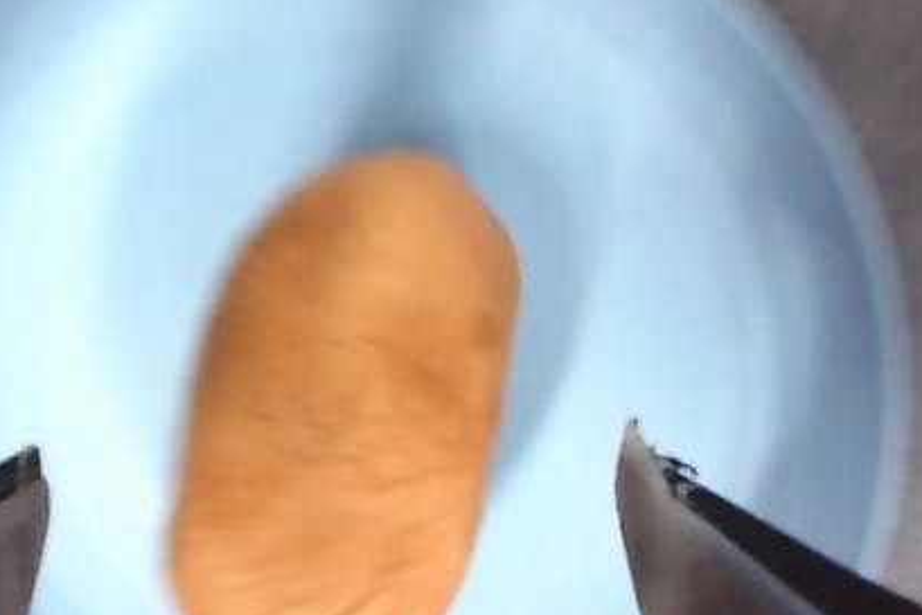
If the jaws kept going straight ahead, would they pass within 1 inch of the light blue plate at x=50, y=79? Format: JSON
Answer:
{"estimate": false}
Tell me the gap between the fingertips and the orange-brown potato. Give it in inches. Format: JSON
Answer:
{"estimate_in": 0.7}
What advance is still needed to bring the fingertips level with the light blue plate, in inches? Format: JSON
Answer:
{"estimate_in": 3.1}
